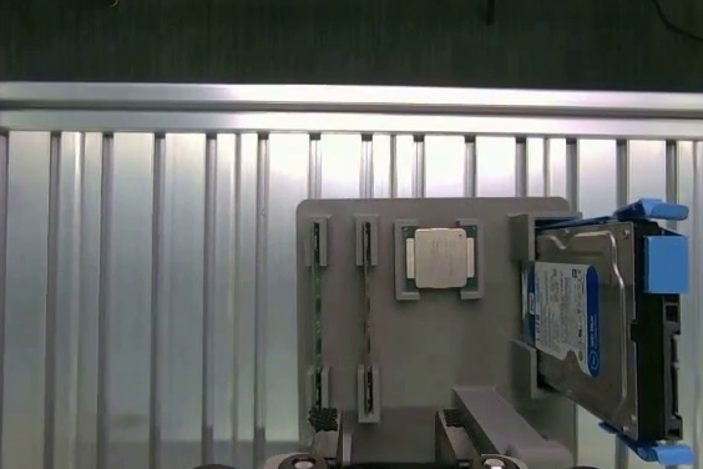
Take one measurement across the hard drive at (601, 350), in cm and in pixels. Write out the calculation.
Physical size: about 10.1 cm
Opposite edges: (601, 224), (602, 421)
Size in the image = sqrt((602 - 601)^2 + (421 - 224)^2) = 197 px
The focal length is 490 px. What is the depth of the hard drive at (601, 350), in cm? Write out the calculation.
Distance from the camera = focal length * physical size / size in the image = 490 * 10.1 / 197 = 25.1 cm
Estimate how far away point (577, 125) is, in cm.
38.2
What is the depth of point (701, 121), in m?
0.39
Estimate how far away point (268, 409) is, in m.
0.37
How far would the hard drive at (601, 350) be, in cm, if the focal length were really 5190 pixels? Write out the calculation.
Distance from the camera = focal length * physical size / size in the image = 5190 * 10.1 / 197 = 266.1 cm
